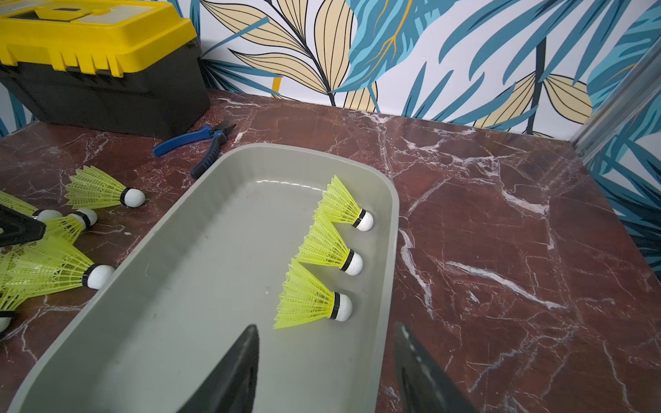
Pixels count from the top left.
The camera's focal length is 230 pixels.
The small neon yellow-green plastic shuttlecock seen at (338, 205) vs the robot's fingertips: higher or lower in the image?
higher

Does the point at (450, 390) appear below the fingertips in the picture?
yes

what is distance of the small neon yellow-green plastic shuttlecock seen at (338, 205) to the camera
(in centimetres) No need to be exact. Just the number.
31

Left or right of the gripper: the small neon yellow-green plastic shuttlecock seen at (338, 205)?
right

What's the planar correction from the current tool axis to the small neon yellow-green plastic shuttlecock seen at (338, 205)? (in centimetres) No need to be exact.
2 right and 5 down

